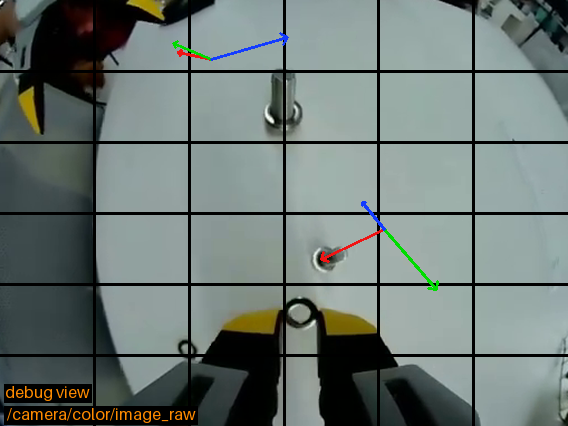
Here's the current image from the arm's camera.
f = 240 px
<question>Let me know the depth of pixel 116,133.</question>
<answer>225 mm</answer>
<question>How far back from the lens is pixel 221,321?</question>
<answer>177 mm</answer>
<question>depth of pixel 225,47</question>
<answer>257 mm</answer>
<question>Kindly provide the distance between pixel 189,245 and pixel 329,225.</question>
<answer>122 mm</answer>
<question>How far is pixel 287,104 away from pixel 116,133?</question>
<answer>212 mm</answer>
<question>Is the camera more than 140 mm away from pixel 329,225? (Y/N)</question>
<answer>Y</answer>
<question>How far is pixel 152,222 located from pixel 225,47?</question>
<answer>244 mm</answer>
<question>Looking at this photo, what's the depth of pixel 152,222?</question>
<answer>198 mm</answer>
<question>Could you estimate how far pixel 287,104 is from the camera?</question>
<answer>183 mm</answer>
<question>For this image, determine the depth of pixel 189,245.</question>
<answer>193 mm</answer>
